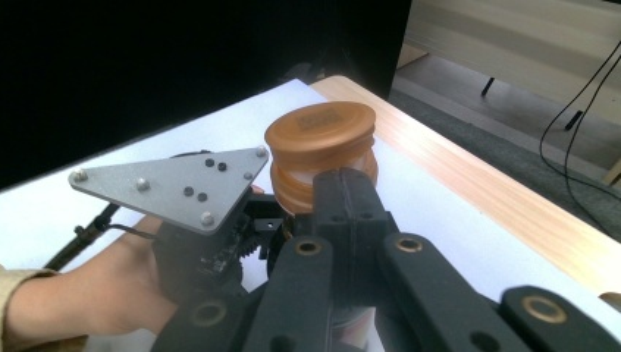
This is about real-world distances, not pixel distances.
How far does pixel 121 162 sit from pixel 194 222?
1.365 ft

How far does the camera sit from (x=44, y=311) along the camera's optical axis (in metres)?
0.17

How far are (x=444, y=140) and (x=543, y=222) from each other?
0.18 meters

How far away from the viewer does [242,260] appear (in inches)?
13.62

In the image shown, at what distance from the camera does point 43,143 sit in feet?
2.95

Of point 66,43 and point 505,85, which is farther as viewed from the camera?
point 505,85

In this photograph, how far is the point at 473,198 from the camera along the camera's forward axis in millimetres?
417

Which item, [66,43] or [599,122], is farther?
[599,122]

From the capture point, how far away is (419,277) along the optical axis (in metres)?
0.06

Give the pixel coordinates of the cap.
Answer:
(322, 135)

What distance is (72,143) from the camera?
939 millimetres

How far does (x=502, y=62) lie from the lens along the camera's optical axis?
1311 millimetres

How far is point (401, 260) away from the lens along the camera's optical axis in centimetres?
6.4

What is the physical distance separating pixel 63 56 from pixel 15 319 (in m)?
0.85

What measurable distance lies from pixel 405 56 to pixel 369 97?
1521mm

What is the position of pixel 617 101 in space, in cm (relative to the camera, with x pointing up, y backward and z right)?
(25.7, -110.5, 106.3)

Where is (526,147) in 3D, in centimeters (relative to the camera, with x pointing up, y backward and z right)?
(12.9, -143.4, 97.3)

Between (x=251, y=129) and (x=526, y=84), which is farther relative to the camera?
(x=526, y=84)
